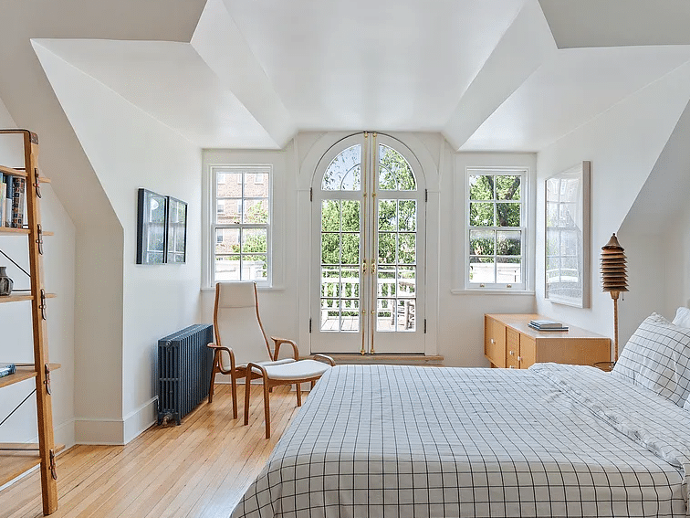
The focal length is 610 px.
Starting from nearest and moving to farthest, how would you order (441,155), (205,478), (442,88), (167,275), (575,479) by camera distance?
1. (575,479)
2. (205,478)
3. (442,88)
4. (167,275)
5. (441,155)

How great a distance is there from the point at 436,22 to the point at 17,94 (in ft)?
7.37

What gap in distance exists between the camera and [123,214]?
4.13 m

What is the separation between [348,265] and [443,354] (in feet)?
4.12

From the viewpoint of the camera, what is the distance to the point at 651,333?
9.45 ft

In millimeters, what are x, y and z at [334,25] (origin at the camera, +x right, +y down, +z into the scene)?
(-49, -1175, 3057)

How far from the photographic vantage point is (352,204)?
596 cm

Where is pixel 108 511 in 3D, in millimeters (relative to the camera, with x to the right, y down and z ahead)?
(-1150, 1228, 3051)

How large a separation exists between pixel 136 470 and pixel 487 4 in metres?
3.18

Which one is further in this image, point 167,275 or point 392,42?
point 167,275

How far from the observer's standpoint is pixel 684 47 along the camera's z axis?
291 cm

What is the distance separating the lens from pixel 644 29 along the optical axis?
9.28 feet

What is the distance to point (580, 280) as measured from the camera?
4.61 metres

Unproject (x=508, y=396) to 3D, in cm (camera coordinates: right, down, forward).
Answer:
(74, 62, 273)

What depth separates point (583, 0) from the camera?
2.70 meters

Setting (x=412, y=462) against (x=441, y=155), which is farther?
(x=441, y=155)

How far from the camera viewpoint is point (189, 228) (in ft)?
18.3

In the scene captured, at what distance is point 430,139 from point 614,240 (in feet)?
8.04

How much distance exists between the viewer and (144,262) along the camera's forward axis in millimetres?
4381

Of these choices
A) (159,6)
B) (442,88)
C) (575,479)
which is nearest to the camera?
(575,479)

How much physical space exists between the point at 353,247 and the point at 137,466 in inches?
115

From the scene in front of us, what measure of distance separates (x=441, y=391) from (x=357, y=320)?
3082mm

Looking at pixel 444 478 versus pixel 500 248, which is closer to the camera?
pixel 444 478
